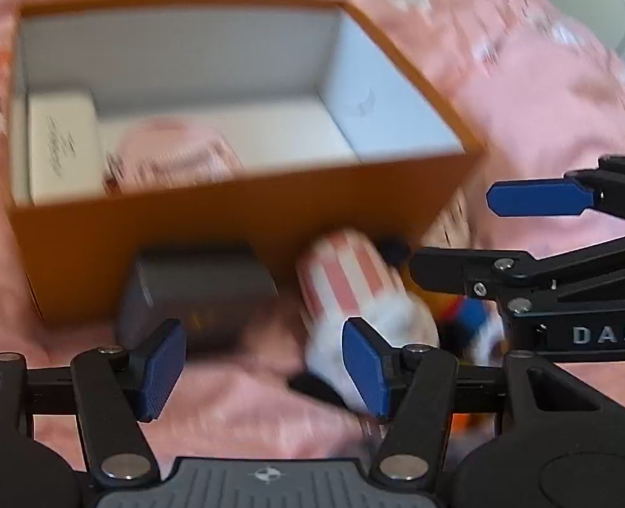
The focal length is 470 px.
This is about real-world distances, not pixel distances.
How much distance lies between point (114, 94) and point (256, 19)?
0.417 feet

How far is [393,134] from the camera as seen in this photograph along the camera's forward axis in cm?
33.0

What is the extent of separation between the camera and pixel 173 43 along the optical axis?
31.6 centimetres

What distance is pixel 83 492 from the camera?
5.4 cm

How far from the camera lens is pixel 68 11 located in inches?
9.88

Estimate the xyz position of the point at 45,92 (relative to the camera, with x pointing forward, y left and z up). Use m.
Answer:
(0.289, 0.195, 0.116)

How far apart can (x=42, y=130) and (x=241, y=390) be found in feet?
0.695

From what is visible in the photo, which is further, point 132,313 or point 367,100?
point 367,100

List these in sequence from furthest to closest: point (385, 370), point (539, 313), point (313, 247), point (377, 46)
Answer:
point (377, 46), point (313, 247), point (539, 313), point (385, 370)

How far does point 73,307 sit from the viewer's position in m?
0.211

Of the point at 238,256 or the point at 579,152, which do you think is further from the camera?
the point at 579,152

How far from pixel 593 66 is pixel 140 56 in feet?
1.515

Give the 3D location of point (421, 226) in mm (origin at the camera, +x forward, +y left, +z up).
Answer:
(285, -68, 16)

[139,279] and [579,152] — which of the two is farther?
[579,152]

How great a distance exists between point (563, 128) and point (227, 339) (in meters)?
0.288

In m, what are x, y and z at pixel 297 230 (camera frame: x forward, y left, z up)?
(0.244, 0.008, 0.012)

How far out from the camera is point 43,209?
0.158m

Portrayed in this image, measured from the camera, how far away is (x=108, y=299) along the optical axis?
220mm

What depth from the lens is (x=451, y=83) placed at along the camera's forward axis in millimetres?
499

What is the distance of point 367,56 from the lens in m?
0.338

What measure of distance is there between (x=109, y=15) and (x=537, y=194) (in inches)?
11.39

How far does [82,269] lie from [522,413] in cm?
18.8

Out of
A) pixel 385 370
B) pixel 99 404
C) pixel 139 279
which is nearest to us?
pixel 99 404
